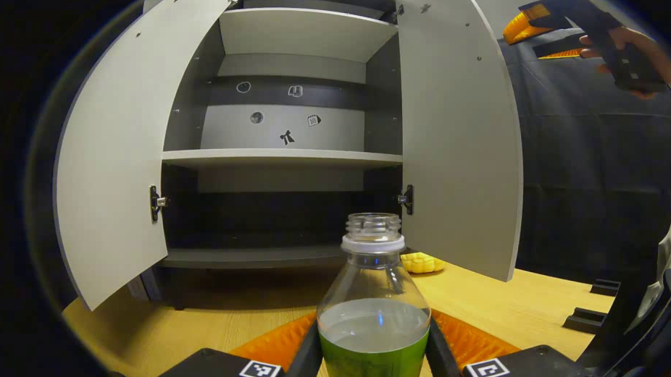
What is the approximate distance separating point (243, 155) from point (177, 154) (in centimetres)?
12.9

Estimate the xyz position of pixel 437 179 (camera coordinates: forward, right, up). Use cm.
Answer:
(34.3, 16.1, 1.8)

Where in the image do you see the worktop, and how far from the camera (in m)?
(214, 316), 0.338 m

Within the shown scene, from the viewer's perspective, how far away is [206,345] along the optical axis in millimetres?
243

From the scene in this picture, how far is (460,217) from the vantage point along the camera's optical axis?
0.952ft

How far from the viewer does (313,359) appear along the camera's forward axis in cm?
8.8

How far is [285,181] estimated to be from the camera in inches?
25.76

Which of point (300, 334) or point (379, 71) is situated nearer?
point (300, 334)

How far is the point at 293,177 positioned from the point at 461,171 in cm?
47.4

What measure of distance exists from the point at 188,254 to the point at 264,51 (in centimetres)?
70.0

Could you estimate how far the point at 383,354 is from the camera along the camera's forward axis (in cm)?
7.9

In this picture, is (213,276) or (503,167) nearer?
(503,167)

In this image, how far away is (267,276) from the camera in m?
0.558

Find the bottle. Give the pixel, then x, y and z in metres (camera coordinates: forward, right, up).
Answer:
(374, 316), at (0.091, 0.016, -0.067)

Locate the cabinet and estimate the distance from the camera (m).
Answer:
[287, 157], 0.390 m

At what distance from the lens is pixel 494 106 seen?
0.226 metres

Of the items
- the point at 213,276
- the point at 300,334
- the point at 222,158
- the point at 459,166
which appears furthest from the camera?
the point at 213,276

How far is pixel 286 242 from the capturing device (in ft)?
1.618

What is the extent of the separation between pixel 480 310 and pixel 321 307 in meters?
0.401

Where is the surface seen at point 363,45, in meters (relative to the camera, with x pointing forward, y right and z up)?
(0.603, 0.065, 0.521)
